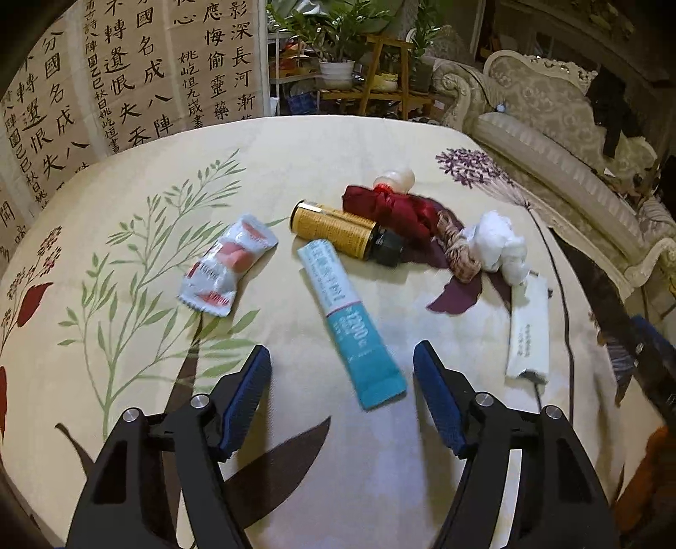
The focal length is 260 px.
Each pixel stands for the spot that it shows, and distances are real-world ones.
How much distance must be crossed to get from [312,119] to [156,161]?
0.219m

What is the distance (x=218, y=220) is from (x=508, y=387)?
0.734ft

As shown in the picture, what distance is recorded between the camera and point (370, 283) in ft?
0.491

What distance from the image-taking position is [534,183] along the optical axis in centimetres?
106.3

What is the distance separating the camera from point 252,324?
0.131 m

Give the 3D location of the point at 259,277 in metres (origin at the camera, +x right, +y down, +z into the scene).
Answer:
(-0.048, -0.004, 0.148)

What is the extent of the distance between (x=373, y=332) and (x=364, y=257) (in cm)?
5.0

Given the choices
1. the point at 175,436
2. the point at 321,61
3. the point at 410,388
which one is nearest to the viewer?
the point at 175,436

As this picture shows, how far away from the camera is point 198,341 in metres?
0.122

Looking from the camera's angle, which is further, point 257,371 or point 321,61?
point 321,61

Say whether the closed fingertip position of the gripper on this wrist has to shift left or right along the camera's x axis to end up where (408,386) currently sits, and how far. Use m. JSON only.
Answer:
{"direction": "right", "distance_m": 0.033}

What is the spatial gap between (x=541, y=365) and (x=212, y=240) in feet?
0.740

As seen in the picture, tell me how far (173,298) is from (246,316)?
5.3cm

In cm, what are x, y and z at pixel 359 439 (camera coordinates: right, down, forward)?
(0.8, 7.0, 10.1)

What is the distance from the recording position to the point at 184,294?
0.119m

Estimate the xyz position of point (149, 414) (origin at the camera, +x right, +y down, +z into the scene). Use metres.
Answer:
(-0.100, 0.068, 0.095)

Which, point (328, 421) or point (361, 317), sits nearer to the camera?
point (328, 421)

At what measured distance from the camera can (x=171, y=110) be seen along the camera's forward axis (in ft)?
1.790

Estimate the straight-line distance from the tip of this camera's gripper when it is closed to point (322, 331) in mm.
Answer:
14

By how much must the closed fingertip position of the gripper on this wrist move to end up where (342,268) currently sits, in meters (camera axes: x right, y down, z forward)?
(0.001, -0.043, 0.012)

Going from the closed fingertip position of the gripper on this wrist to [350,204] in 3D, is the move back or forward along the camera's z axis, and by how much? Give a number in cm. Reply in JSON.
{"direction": "forward", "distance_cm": 4.0}

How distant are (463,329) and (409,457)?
76 millimetres

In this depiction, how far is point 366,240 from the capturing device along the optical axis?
0.476 ft

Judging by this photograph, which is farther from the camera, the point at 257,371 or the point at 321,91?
the point at 321,91

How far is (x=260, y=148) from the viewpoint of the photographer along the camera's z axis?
249 mm

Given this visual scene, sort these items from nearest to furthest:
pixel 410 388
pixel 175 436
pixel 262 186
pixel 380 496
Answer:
pixel 175 436 → pixel 380 496 → pixel 410 388 → pixel 262 186

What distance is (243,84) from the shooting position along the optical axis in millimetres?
664
